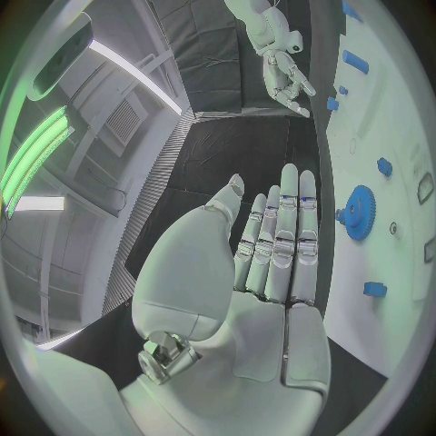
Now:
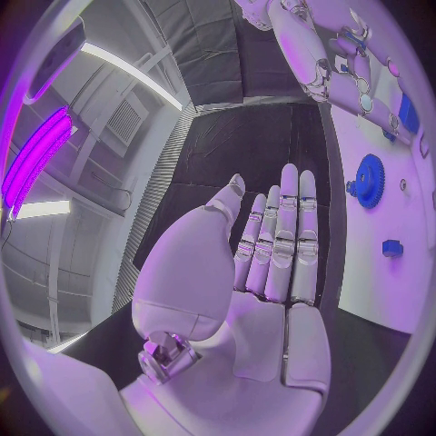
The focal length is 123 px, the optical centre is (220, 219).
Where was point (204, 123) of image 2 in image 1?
[202, 130]
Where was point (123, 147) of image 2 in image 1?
[121, 147]
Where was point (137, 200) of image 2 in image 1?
[132, 201]
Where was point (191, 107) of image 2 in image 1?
[190, 113]
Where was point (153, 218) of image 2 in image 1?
[147, 222]
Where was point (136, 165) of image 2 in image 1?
[133, 166]
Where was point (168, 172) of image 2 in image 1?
[164, 176]
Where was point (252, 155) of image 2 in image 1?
[248, 166]
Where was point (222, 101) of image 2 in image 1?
[220, 109]
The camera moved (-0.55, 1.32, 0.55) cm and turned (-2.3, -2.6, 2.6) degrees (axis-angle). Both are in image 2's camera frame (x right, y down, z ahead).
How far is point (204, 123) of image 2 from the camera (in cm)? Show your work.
In image 1: (202, 130)
Lens distortion: too large to triangulate
Depth by eye ≈ 113.8 cm
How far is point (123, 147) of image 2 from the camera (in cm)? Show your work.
In image 1: (121, 147)
Lens distortion: too large to triangulate
Depth by eye ≈ 144.3 cm
